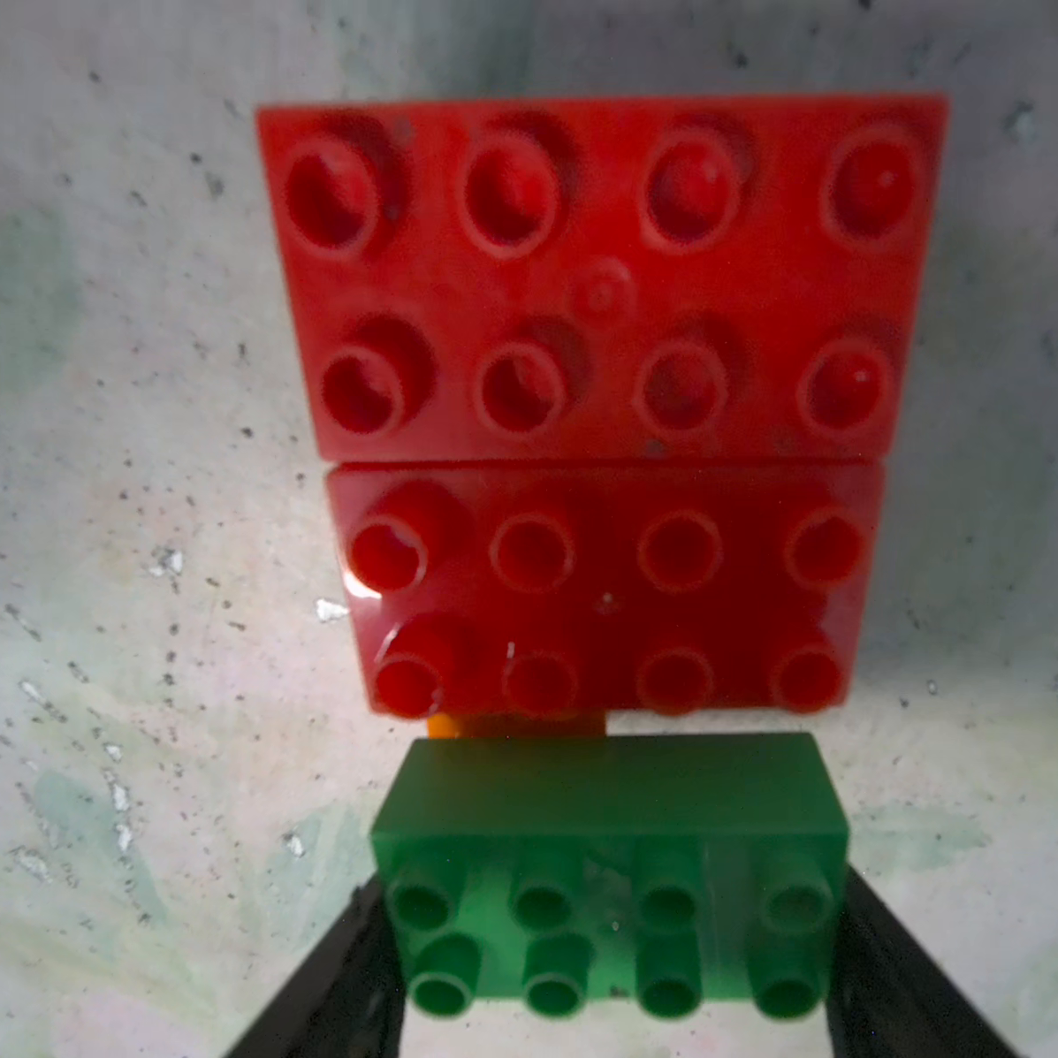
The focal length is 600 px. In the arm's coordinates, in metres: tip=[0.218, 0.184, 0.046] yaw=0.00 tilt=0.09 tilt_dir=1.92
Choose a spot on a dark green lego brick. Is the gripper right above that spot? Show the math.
Dark green lego brick: at (621, 867)
Going straight down, the gripper lands at: (602, 888)
Gap right in the image ≈ 0.002 m
Gap up in the image ≈ 0.020 m
Image right, in the arm's axes = (cos(yaw), sin(yaw)) = (cos(0.00), sin(0.00)) = (1.000, 0.000)
Image up, in the arm's axes = (-sin(yaw), cos(yaw)) = (0.000, 1.000)
Move = gap right * image right + gap up * image up = 0.002 * (1.000, 0.000) + 0.020 * (0.000, 1.000) = (0.002, 0.020) m
Target = tip + move = (0.218, 0.184) + (0.002, 0.020) = (0.220, 0.204) m
Length of the move = sqrt(0.002^2 + 0.020^2) = 0.02010 m
Lined up (within 0.02 m)? 0.02010 >= 0.02, so no
